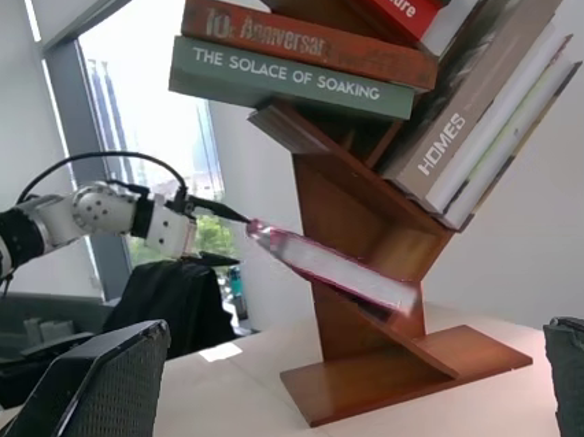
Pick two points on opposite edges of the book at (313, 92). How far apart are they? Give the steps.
Real size: about 21.1 cm
Opposite edges: (171, 62), (408, 113)
Size in pixels = sqrt((408 - 171)^2 + (113 - 62)^2) = 242 px
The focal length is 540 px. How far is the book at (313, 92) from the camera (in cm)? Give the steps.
Distance from the camera = focal length * real size / size in pixels = 540 * 21.1 / 242 = 47.1 cm
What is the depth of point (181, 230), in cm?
54.8
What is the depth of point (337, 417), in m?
0.56
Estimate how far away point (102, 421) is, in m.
0.07
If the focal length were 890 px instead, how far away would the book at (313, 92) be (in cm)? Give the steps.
Distance from the camera = focal length * real size / size in pixels = 890 * 21.1 / 242 = 77.6 cm
